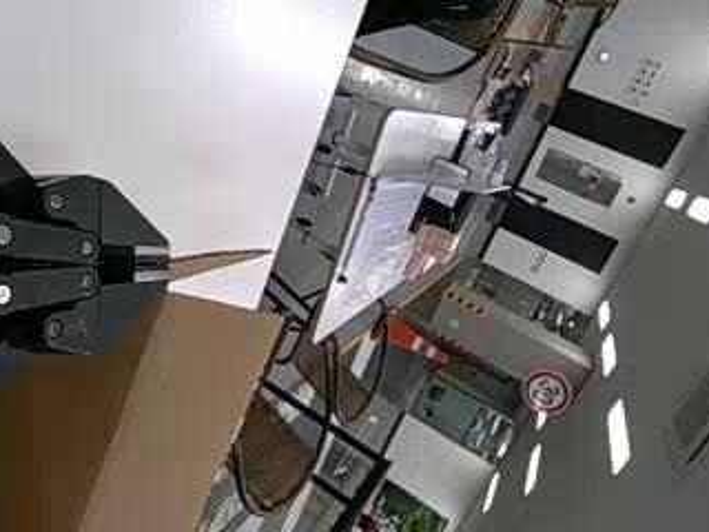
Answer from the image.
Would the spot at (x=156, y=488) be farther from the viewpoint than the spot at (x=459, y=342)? No.
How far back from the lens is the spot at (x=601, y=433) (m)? About 5.41 meters.
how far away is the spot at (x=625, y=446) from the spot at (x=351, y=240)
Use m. About 4.71 meters.
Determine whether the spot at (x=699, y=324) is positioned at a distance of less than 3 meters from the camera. No.
